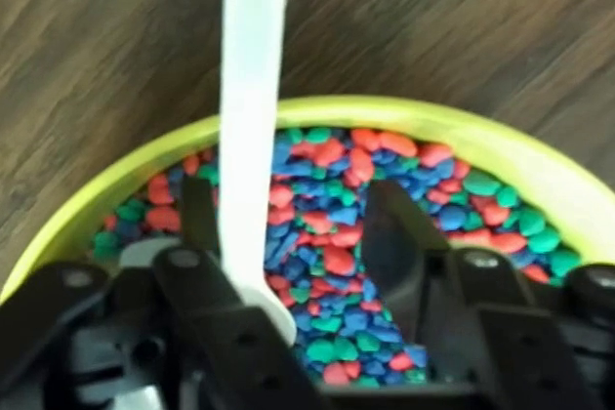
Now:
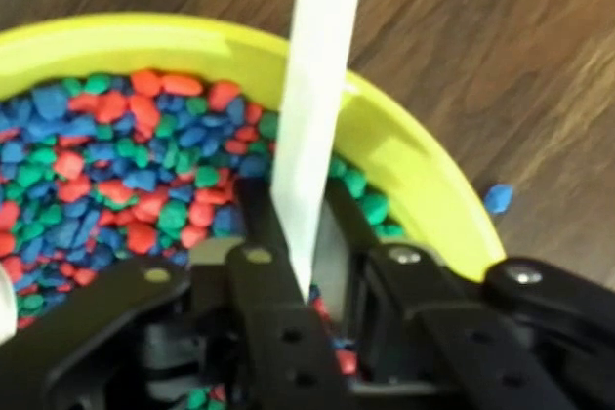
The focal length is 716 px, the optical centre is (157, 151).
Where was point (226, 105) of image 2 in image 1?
[437, 163]
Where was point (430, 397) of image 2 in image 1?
on the gripper
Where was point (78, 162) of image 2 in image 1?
[288, 194]
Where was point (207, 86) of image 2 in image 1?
[420, 145]
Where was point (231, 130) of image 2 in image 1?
[436, 182]
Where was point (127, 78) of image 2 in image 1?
[347, 131]
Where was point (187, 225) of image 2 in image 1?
hidden
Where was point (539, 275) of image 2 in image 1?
on the gripper
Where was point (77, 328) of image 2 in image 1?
on the gripper
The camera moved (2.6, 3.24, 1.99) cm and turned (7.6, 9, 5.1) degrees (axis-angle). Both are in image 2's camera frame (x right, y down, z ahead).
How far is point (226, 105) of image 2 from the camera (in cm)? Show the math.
In image 1: (437, 163)
Lens distortion: small
Without the rotation = (437, 163) rotated by (-7.6, -9, -5.1) degrees = (320, 237)
Shift in y = 237 - 105 = 132 px
Pixels from centre = 237 - 151 = 86 px
Depth = (focal length * move down - pixels from centre * move ahead) / shift = (716 * 3.24 - 86 * 1.99) / 132 = (2319.84 - 171.14) / 132 = 2148.7 / 132 = 16.3 cm
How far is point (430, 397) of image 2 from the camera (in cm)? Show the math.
In image 1: it moves with the camera, so can't triangulate
Estimated depth ≈ 9.5 cm
